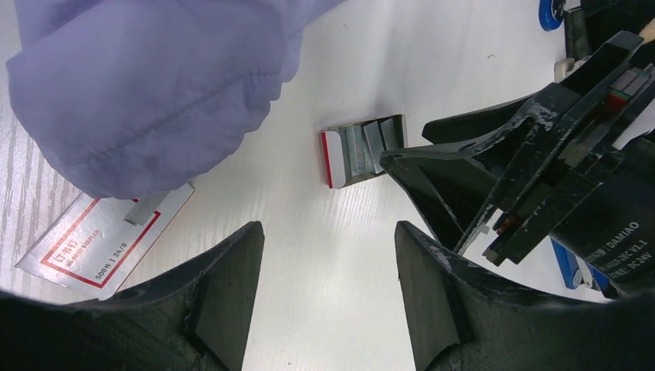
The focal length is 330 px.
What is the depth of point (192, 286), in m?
0.08
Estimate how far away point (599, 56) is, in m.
0.15
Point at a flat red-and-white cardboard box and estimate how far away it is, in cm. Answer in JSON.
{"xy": [85, 247], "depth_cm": 15.0}
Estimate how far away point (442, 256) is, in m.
0.10
